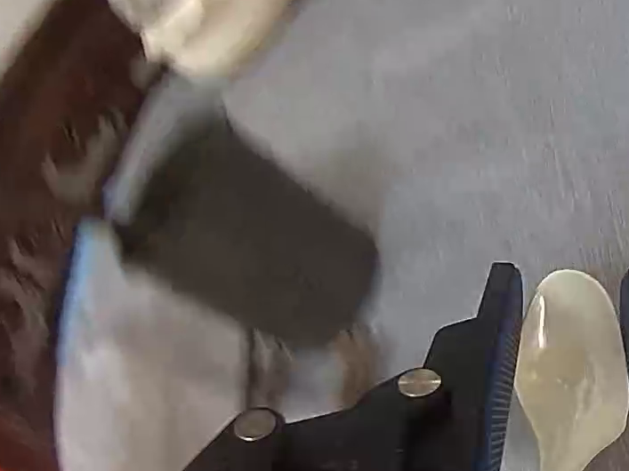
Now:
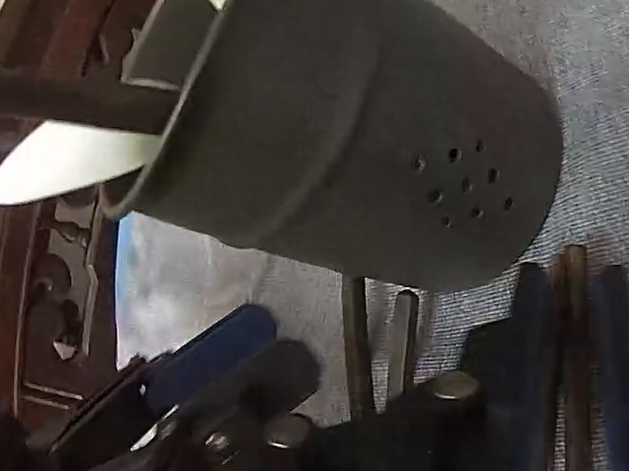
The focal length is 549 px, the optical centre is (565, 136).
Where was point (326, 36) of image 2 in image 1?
[242, 207]
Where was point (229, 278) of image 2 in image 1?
[160, 341]
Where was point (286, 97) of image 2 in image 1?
[221, 234]
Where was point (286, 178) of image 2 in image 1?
[218, 272]
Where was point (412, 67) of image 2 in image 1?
[285, 225]
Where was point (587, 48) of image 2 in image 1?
[404, 216]
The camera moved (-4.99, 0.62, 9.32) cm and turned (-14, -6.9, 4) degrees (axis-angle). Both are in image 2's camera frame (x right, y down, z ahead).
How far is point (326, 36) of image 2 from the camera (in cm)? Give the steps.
Same point in image 1: (242, 207)
Lens distortion: too large to triangulate
Estimated depth: about 8.5 cm
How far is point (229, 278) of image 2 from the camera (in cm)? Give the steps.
Same point in image 1: (160, 341)
Lens distortion: too large to triangulate
Estimated depth: about 22.5 cm
